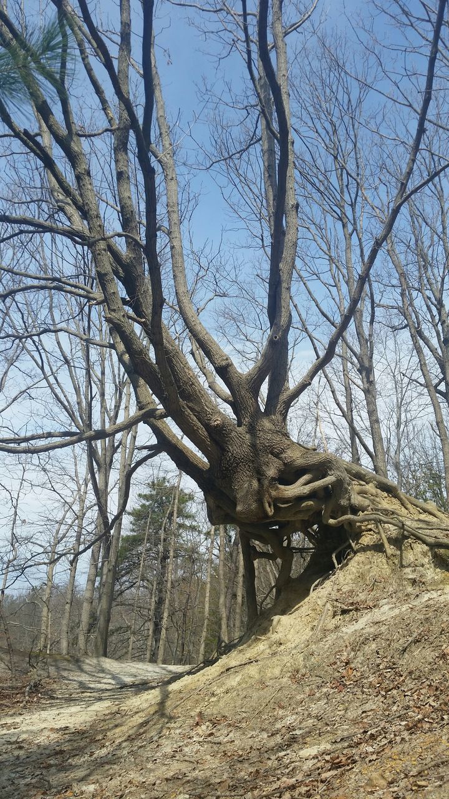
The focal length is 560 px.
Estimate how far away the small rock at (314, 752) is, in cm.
389.1
